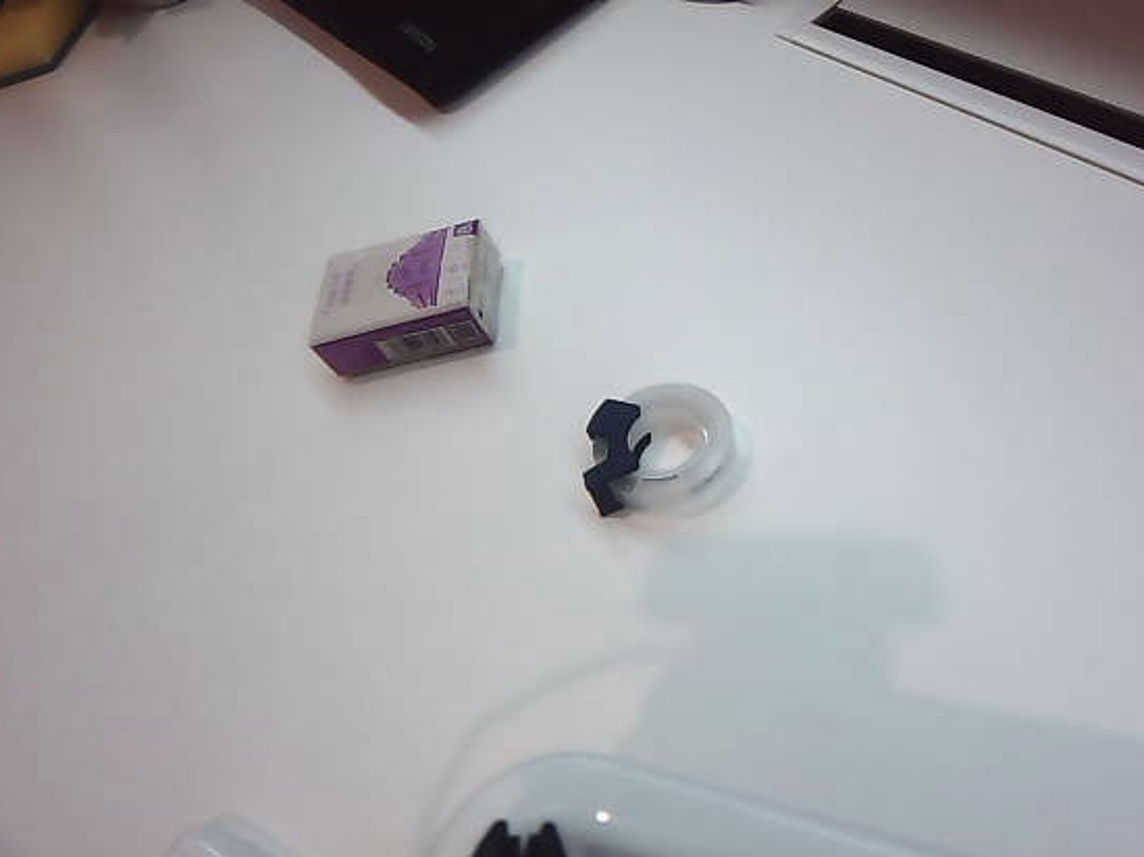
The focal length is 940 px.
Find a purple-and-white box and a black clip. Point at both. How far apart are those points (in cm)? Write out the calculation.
Purple-and-white box: pixel (406, 300), depth ≈ 39.2 cm
Black clip: pixel (614, 417), depth ≈ 33.3 cm
Gap across the image ≈ 10.1 cm
Depth gap = 39.2 - 33.3 = 5.9 cm
Total distance = sqrt(gap across the image^2 + depth gap^2) = sqrt(10.1^2 + 5.9^2) = 11.7 cm
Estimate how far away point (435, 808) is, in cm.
28.9
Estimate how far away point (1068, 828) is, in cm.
23.1
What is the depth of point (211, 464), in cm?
41.9
